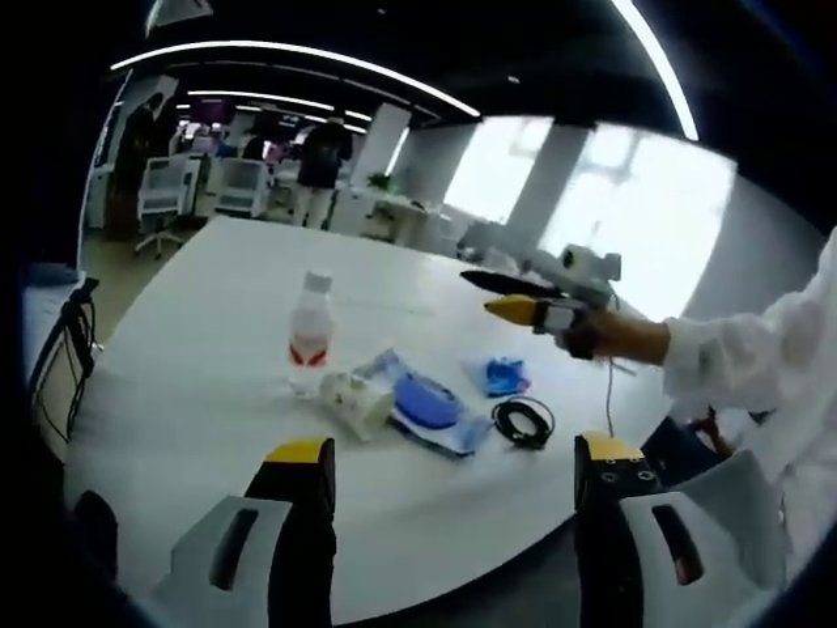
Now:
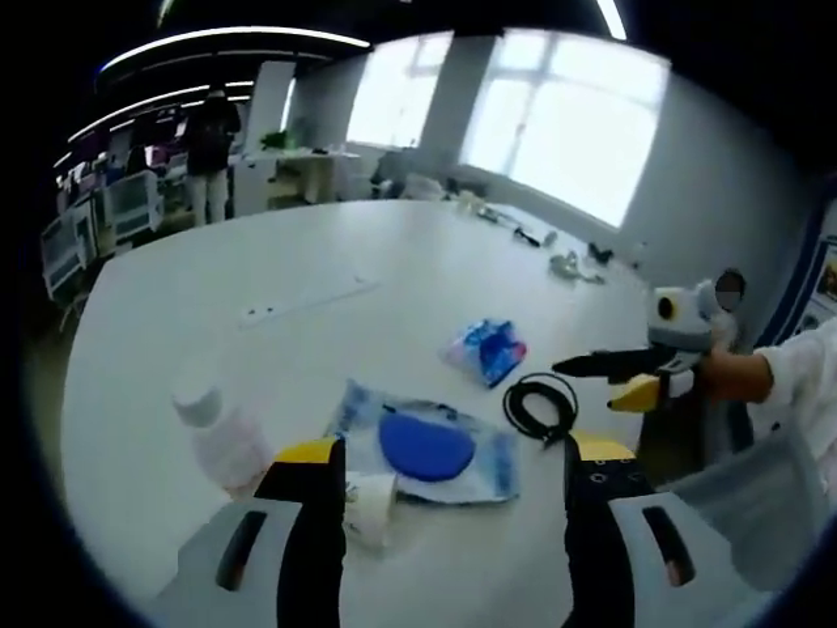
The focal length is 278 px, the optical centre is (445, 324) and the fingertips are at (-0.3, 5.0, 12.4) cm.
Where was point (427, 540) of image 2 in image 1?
[395, 453]
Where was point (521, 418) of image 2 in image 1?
[503, 421]
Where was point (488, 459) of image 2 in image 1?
[463, 430]
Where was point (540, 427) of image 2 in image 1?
[515, 431]
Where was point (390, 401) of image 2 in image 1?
[412, 372]
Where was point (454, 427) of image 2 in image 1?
[448, 403]
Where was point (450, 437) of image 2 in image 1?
[442, 407]
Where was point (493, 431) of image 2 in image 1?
[476, 417]
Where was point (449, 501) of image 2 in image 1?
[423, 438]
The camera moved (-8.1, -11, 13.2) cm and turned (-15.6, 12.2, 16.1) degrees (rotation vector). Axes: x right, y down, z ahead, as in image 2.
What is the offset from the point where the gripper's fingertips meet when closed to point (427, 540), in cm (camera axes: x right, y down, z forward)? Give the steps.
In image 1: (395, 453)
Lens distortion: too large to triangulate
Depth by eye ≈ 20.6 cm
Right of the camera ≈ -1.8 cm
Down from the camera ≈ 20.8 cm
From the fingertips = (right, down, depth) - fingertips = (-1.8, 20.8, 20.6) - (-0.3, 5.0, 12.4) = (-1.5, 15.8, 8.2) cm
If I closed now, would that point be between the fingertips? no
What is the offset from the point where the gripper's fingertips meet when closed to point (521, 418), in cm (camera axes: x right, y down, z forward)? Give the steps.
In image 1: (503, 421)
Lens distortion: small
Without the rotation = (503, 421) rotated by (15.6, -12.2, -16.1) degrees = (455, 331)
Parallax in y = 331 - 418 = -87 px
Pixels from centre = 331 - 324 = 7 px
Depth = (focal length · move down - pixels from centre · move ahead) / parallax = (278 · (-11) - 7 · 13.2) / (-87) = (-3058 - 92.4) / (-87) = -3150.4 / (-87) = 36.2 cm
Right of the camera ≈ 10.5 cm
Down from the camera ≈ 13.1 cm
From the fingertips = (right, down, depth) - fingertips = (10.5, 13.1, 36.2) - (-0.3, 5.0, 12.4) = (10.8, 8.1, 23.8) cm
If I closed now, would that point be between the fingertips? no
